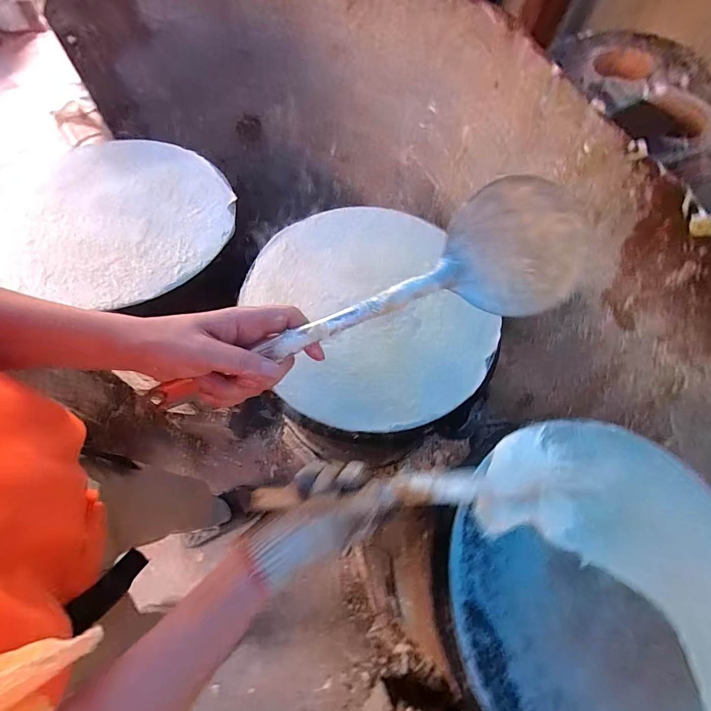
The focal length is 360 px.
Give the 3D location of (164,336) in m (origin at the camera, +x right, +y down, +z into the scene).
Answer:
(-0.132, -0.013, 0.250)

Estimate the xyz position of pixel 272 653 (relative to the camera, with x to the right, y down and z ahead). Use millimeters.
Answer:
(-232, 830, 1010)

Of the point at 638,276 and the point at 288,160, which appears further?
the point at 288,160

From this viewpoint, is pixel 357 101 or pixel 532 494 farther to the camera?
pixel 357 101

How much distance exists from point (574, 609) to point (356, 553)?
32.84 inches

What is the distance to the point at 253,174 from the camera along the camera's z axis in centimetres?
114.3

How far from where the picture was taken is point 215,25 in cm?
78.7

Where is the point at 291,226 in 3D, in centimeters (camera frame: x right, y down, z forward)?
(-10.3, -20.6, 57.8)

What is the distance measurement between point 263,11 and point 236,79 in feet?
0.494

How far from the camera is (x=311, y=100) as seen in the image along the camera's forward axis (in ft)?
3.131

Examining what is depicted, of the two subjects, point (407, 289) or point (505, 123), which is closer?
point (407, 289)

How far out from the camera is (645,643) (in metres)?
0.364

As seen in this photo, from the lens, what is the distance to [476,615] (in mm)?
368

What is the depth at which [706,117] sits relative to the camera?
593mm

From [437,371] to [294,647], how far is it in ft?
3.274

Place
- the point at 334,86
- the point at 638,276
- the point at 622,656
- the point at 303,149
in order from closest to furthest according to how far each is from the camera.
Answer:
the point at 622,656 → the point at 638,276 → the point at 334,86 → the point at 303,149

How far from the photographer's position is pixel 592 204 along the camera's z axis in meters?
0.566

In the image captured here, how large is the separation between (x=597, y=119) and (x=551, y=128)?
0.307 ft

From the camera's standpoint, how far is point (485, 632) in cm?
36.2

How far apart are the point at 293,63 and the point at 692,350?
1.018 meters

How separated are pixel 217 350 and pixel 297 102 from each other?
0.972 m

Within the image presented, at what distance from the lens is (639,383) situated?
664 mm

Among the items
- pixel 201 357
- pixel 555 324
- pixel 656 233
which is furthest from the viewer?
pixel 555 324
